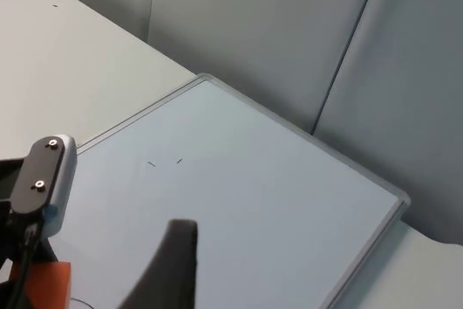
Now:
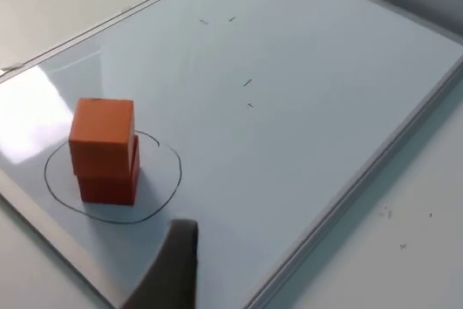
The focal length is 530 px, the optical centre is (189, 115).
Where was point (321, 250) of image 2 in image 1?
out of view
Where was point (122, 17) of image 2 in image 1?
hidden
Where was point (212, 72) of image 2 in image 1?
[157, 223]
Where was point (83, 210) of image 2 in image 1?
out of view
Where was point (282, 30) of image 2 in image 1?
[227, 174]
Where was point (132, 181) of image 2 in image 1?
out of view
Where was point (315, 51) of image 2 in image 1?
[257, 198]
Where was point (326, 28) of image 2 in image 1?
[269, 172]
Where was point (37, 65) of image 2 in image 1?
out of view
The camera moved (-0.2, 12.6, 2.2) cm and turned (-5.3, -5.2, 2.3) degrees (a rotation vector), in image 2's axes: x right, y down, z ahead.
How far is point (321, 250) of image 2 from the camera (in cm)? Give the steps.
In image 1: out of view, so can't triangulate
Depth by eye ≈ 49.7 cm
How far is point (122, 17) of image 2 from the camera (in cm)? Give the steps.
In image 1: hidden, so can't triangulate
Depth by eye ≈ 72.6 cm
